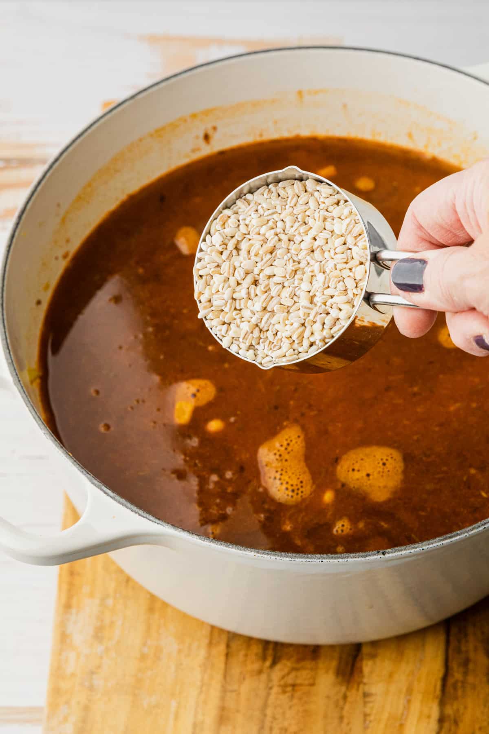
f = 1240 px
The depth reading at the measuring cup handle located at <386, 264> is 52.7 centimetres.
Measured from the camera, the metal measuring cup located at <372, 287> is 51.5 centimetres away.
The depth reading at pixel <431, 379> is 60.3 centimetres.
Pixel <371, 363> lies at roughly 61.0 centimetres from the camera.
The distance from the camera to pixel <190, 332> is 62.7 centimetres.
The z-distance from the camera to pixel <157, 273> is 65.0 centimetres.
